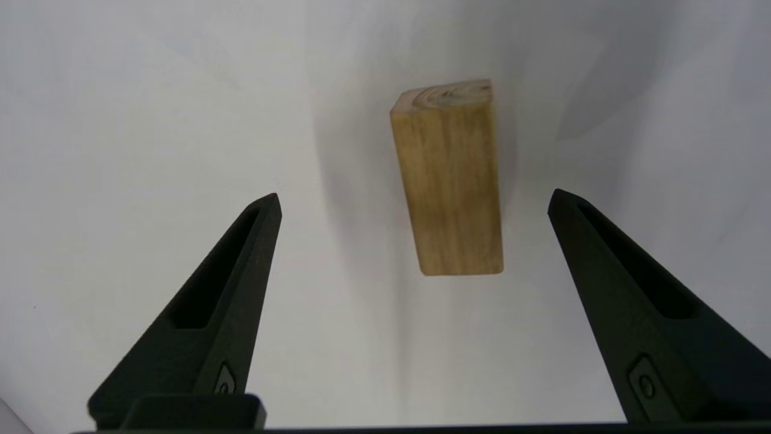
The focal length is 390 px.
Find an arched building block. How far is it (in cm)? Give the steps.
Location: (449, 181)
Edges: (403, 186), (497, 175)
Apparent size = √((497 − 403)² + (186 − 175)²) = 95 px
True size ≈ 2.7 cm
Depth = focal length × true size / apparent size = 390 × 2.7 / 95 = 11.1 cm
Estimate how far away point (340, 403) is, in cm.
24.2
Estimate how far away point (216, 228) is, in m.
0.184
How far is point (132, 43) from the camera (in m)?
0.143
